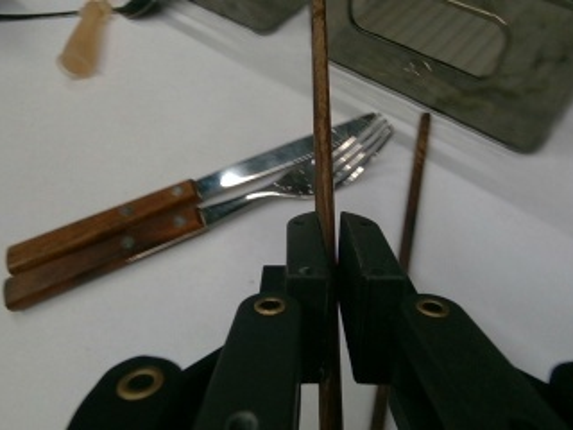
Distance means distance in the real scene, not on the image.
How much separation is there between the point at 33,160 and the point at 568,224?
0.962 feet

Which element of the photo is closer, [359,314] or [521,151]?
[359,314]

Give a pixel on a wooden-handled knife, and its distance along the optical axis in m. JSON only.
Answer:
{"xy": [179, 192], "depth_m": 0.199}

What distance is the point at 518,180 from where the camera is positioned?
0.191 metres

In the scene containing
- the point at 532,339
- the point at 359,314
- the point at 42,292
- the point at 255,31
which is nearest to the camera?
the point at 359,314

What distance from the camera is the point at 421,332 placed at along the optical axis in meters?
0.062

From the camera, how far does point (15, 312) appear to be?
0.604 feet

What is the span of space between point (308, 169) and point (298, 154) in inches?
0.47

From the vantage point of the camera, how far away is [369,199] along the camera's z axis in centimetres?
19.4

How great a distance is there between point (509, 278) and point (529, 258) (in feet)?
0.046

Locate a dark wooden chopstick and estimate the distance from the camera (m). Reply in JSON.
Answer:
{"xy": [321, 117], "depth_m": 0.115}

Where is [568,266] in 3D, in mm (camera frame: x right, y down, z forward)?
(122, 22, 166)

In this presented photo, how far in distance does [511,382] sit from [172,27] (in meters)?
0.317

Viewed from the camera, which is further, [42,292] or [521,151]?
[521,151]

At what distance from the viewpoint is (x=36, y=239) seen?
19.3cm

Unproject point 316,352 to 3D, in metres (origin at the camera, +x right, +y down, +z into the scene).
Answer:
(0.006, 0.026, 0.075)

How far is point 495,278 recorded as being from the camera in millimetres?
166

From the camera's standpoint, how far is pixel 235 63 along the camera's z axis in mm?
262

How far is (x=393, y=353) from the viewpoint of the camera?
0.238ft
